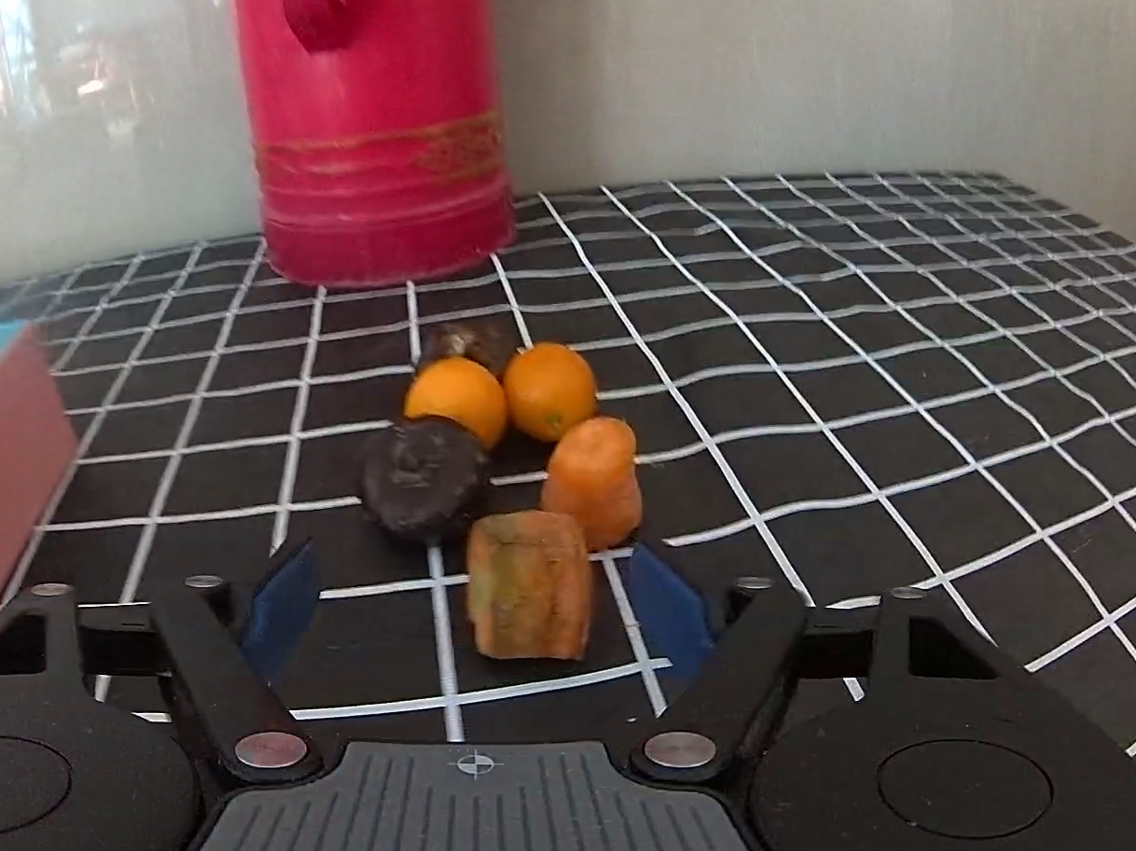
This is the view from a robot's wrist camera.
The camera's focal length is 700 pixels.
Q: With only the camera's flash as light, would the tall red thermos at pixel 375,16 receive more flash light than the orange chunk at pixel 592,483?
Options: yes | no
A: no
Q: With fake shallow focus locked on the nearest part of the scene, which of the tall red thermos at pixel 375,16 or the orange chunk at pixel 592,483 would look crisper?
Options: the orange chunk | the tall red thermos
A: the orange chunk
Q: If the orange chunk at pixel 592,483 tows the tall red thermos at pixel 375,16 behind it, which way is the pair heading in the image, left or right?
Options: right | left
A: right
